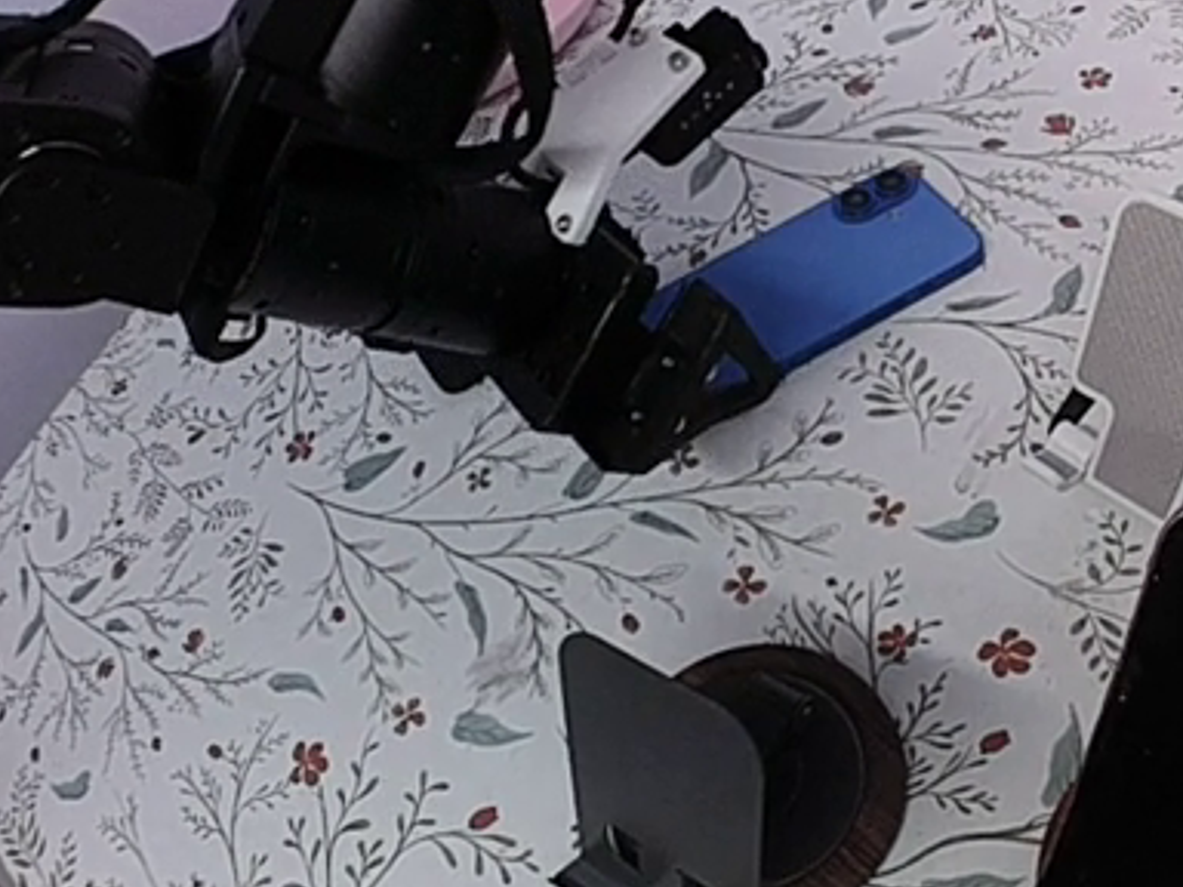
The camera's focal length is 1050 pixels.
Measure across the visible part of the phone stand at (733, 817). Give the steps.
Physical span ~ 9.5 cm
Edges: (576, 814), (896, 822)
Apparent span = sqrt((896 - 576)**2 + (822 - 814)**2) = 320 px
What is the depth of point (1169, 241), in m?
0.260
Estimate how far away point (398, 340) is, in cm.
32.0
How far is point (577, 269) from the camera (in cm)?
33.2
